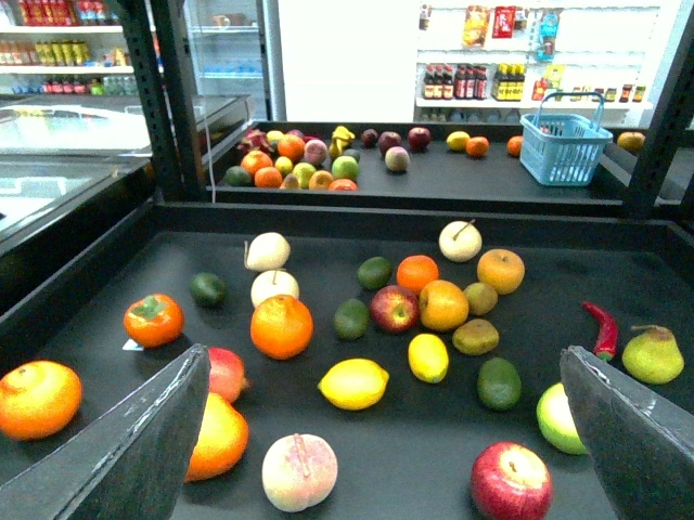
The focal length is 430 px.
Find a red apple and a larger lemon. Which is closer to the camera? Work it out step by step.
Red apple: pixel (510, 483), depth ≈ 45.8 cm
Larger lemon: pixel (355, 384), depth ≈ 59.8 cm
Compare the depths: 45.8 < 59.8
Answer: red apple
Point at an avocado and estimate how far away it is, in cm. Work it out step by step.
Position in the image: (499, 381)
Opposite edges: (499, 358), (499, 411)
Apparent size = 411 - 358 = 53 px
Real size ≈ 7.7 cm
Depth = focal length · real size / apparent size = 430 · 7.7 / 53 = 62.5 cm
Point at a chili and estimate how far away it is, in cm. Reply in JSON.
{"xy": [607, 332], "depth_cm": 75.5}
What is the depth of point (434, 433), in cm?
58.7
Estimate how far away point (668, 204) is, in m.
1.120
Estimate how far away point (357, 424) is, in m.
0.601
